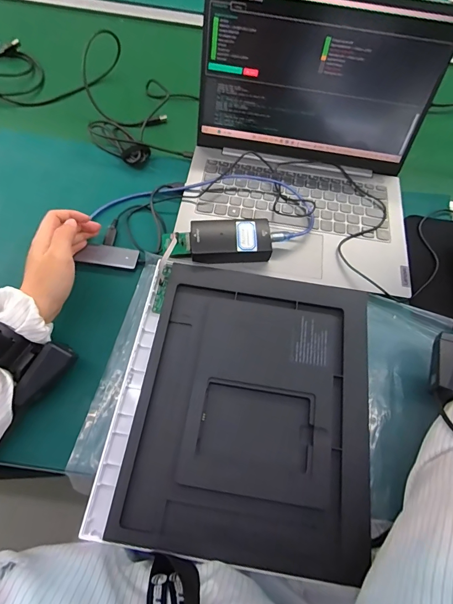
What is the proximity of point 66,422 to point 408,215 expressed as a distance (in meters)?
0.54

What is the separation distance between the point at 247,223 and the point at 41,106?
0.44m

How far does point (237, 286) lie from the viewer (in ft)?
1.39

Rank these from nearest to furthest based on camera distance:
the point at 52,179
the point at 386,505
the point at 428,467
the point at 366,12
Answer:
the point at 428,467, the point at 386,505, the point at 366,12, the point at 52,179

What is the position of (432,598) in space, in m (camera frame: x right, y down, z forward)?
(0.128, 0.184, 0.213)

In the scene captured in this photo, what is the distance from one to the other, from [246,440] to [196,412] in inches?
2.41

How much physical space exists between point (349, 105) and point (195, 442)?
0.50 m

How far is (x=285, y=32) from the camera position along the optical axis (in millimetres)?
431

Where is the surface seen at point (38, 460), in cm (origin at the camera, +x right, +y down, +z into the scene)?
(-19.8, 16.7, 35.9)

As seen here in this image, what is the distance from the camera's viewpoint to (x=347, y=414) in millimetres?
367

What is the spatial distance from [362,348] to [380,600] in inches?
8.99

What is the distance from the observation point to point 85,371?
396 mm

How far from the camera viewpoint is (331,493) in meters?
0.34

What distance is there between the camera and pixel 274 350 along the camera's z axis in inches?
15.54

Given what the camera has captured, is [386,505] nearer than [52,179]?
Yes

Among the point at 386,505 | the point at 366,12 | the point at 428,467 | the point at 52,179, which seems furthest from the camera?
the point at 52,179

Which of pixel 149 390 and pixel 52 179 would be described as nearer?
pixel 149 390

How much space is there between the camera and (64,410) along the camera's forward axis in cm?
37.8

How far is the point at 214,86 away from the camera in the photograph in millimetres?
482

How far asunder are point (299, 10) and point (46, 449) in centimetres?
59.4

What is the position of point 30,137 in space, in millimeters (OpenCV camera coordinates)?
(-298, -251, 508)

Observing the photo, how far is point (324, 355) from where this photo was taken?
39.3 cm
